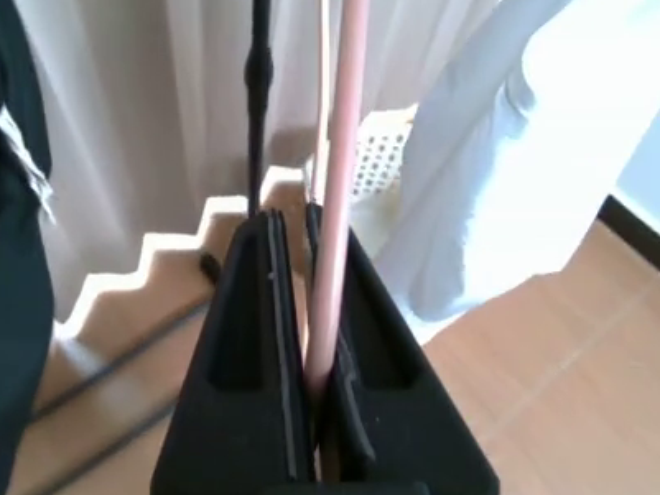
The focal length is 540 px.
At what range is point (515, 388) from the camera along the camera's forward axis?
1.35m

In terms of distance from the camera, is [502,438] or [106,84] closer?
[106,84]

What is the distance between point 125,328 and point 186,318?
0.15m

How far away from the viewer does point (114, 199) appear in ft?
3.60

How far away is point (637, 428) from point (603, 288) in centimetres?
36.6

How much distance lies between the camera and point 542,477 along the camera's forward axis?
1248 mm

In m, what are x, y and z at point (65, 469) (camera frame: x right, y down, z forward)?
(-0.583, 0.492, 1.092)

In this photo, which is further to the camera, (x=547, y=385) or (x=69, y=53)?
(x=547, y=385)

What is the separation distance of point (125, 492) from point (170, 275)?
1.761ft

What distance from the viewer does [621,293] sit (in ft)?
5.02

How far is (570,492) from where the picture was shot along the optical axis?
124.1 centimetres

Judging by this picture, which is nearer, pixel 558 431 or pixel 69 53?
pixel 69 53

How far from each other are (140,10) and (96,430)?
89.9cm

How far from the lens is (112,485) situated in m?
1.10

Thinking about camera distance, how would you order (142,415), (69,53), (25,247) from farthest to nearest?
(142,415) → (69,53) → (25,247)

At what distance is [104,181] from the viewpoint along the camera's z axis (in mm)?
1027

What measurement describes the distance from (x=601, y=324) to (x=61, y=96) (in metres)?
1.38

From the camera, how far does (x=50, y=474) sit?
3.544ft

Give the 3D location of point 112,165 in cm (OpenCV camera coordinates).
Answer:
(-43.2, -16.4, 101.1)

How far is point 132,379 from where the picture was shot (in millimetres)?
1221

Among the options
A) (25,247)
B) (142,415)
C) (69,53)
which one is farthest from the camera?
(142,415)

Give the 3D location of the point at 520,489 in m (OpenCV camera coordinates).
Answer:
(0.412, 0.532, 1.227)

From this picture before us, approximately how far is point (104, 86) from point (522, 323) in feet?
3.77
